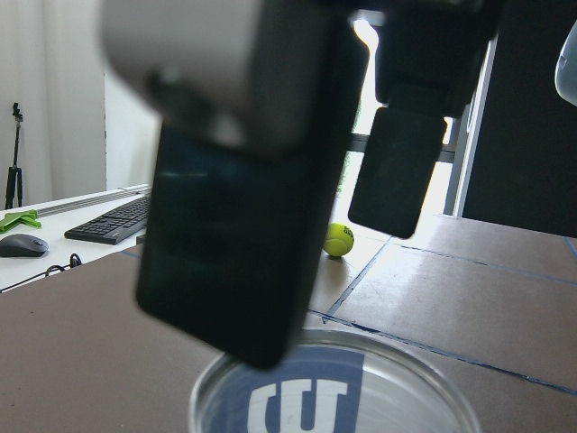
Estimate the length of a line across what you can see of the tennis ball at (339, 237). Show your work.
True span ≈ 6.5 cm
Edge pixels: (335, 257), (343, 224)
Span in pixels = √((343 - 335)² + (257 - 224)²) = 34 px
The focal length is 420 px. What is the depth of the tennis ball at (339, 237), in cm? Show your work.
Distance from the camera = focal length × true span / span in pixels = 420 × 6.5 / 34 = 80.3 cm
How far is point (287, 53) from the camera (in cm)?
6.2
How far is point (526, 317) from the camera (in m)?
0.648
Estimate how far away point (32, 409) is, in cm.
37.7
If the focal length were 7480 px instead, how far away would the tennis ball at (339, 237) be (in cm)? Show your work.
Distance from the camera = focal length × true span / span in pixels = 7480 × 6.5 / 34 = 1430.0 cm
